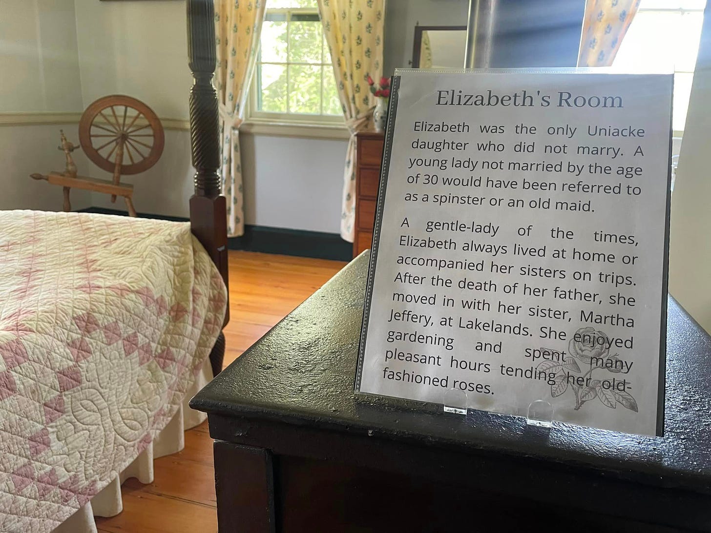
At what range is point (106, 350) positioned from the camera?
4.21ft

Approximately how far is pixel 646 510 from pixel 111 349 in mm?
1199

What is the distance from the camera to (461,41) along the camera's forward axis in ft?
10.9

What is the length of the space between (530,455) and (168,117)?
411 centimetres

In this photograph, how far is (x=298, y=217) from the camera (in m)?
3.97

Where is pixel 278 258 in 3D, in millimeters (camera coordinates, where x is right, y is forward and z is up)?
(-547, 3973, 57)

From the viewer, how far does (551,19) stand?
0.54 m

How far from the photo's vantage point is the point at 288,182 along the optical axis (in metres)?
3.92

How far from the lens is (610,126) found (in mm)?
389

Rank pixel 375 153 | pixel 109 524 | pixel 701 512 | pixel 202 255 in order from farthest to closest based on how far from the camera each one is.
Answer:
1. pixel 375 153
2. pixel 202 255
3. pixel 109 524
4. pixel 701 512

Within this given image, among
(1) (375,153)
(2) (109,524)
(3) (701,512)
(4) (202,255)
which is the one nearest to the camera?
(3) (701,512)

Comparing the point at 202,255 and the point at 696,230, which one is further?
the point at 202,255

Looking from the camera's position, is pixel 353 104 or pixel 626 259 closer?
pixel 626 259

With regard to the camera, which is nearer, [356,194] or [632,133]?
[632,133]

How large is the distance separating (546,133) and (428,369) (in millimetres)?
191

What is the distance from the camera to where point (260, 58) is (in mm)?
3855

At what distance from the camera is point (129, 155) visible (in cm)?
387

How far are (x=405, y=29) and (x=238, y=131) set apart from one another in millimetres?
1290

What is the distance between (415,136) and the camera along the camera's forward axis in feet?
1.40

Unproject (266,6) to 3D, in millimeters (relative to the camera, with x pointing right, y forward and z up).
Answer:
(-575, 3602, 1681)

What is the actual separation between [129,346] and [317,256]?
265 cm

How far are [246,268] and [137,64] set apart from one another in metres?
1.72

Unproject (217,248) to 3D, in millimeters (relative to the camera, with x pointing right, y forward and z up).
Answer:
(-451, 1819, 60)
